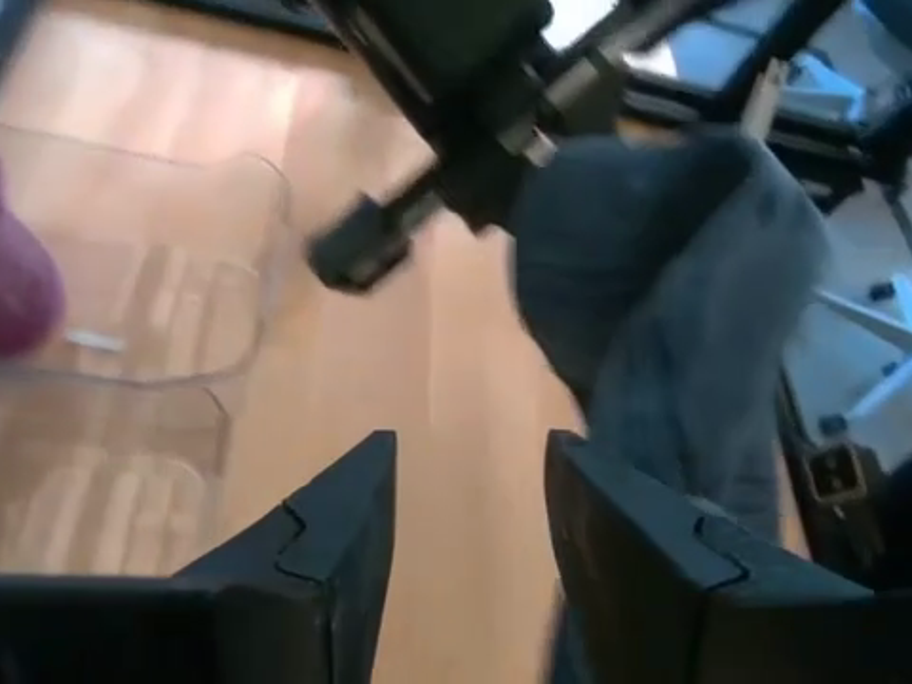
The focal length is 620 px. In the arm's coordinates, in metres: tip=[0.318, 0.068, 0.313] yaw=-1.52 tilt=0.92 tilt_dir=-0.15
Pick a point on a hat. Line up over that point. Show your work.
Hat: pixel (669, 314)
Going straight down, the gripper lands at: (299, 645)
Offset right in the picture ≈ 0.046 m
Offset up in the picture ≈ 0.034 m
Picture right, in the arm's axes = (cos(yaw), sin(yaw)) = (cos(-1.52), sin(-1.52)) = (0.051, -0.999)
Picture up, in the arm's axes = (-sin(yaw), cos(yaw)) = (0.999, 0.051)
Move = offset right × picture right + offset up × picture up = 0.046 × (0.051, -0.999) + 0.034 × (0.999, 0.051) = (0.036, -0.044) m
Target = tip + move = (0.318, 0.068) + (0.036, -0.044) = (0.354, 0.024) m
Distance to move = √(0.036² + (-0.044)²) = 0.057 m
Lined up already (within 0.02 m)? 0.057 ≥ 0.02, so no
